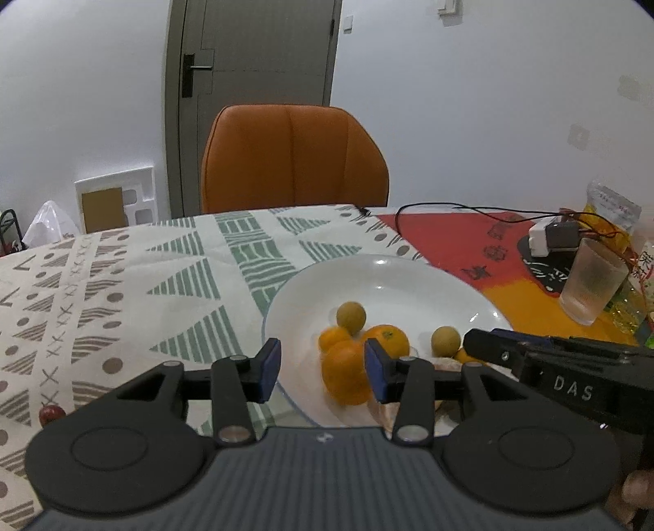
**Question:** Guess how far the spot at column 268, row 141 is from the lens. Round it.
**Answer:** about 65 cm

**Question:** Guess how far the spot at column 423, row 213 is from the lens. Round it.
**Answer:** about 55 cm

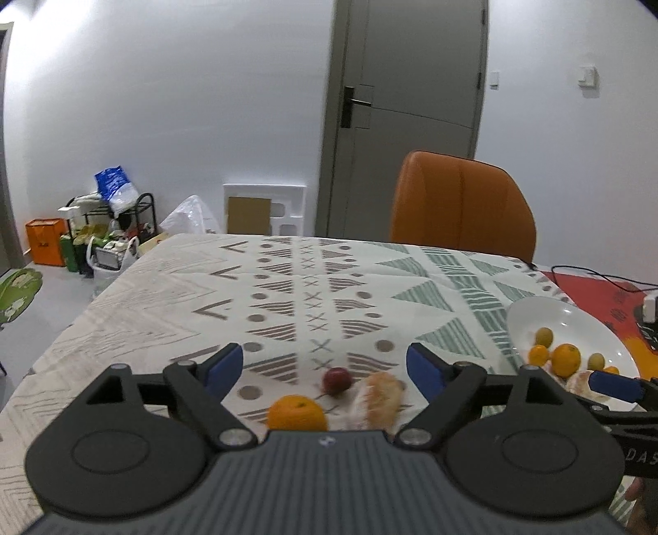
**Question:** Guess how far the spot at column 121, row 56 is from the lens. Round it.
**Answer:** about 117 cm

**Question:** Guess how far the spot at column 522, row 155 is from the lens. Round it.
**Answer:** about 114 cm

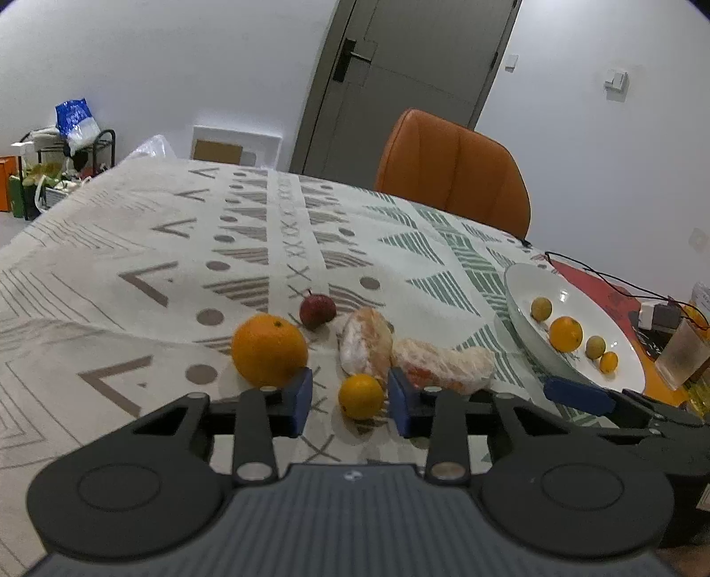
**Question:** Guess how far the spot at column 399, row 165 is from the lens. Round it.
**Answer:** about 66 cm

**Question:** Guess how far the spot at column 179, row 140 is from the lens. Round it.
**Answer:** about 138 cm

